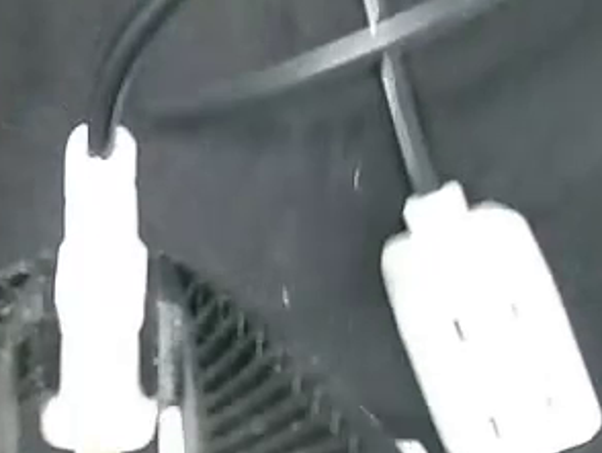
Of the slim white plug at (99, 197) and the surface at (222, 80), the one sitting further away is the surface at (222, 80).
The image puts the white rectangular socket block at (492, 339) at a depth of 19.4 cm.
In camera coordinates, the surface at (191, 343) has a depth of 11.4 cm.
